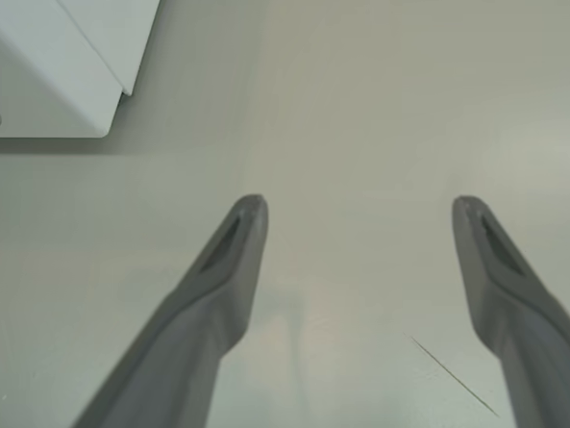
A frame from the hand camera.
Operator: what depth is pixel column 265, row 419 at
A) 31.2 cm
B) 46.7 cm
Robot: A
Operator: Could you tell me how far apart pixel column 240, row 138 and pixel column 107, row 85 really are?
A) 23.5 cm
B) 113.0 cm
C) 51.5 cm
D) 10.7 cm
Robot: D
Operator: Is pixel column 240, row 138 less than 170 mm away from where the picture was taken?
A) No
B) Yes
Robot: A
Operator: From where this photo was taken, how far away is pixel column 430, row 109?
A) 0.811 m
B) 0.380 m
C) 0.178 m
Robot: B
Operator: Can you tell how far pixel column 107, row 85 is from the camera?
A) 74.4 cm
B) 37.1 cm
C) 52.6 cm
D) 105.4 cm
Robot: B
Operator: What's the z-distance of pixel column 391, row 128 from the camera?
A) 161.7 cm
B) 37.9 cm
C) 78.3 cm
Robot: B
